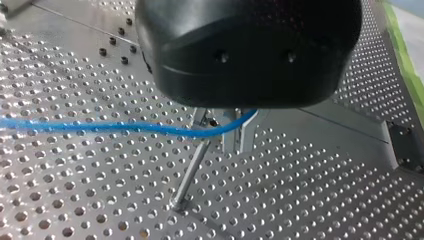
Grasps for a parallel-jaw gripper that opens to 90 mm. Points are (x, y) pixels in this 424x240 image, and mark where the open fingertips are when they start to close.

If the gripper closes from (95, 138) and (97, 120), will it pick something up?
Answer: Yes

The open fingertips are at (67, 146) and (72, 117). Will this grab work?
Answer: Yes

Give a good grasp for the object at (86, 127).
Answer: [[94, 141], [98, 118]]

